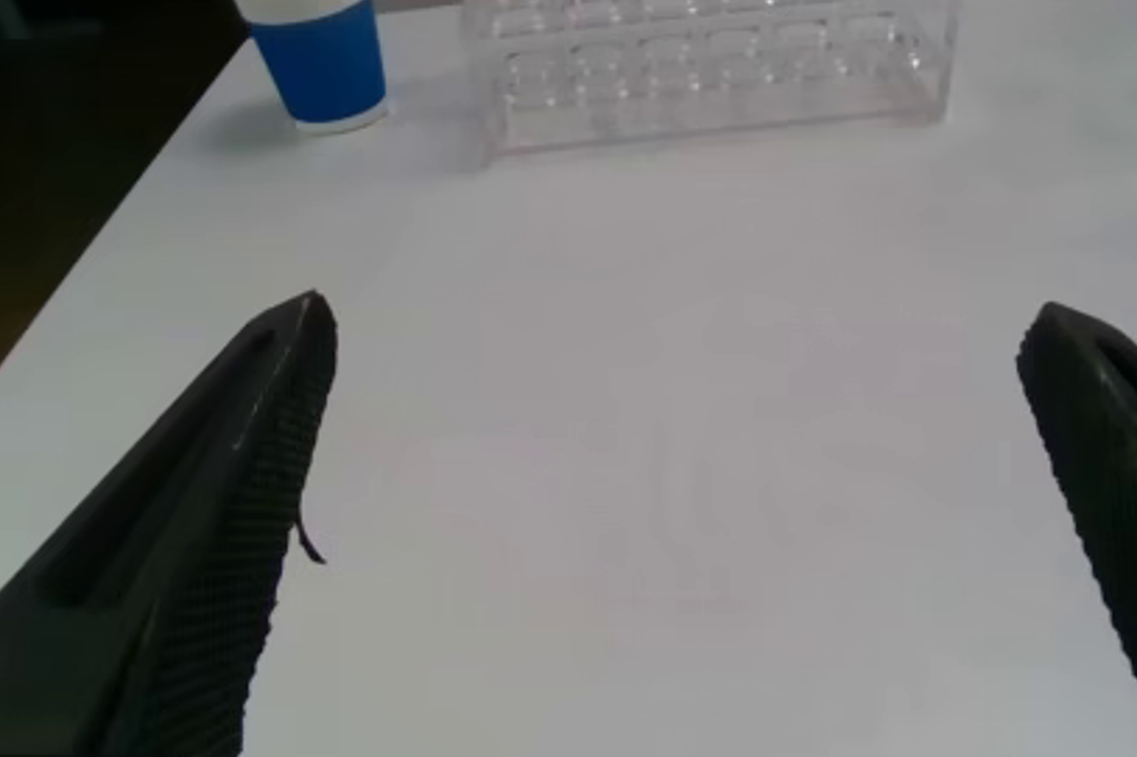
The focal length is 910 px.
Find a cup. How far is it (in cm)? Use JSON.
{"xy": [308, 9], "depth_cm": 46.7}
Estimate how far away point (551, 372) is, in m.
0.344
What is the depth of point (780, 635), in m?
0.251
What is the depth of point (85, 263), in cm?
44.1
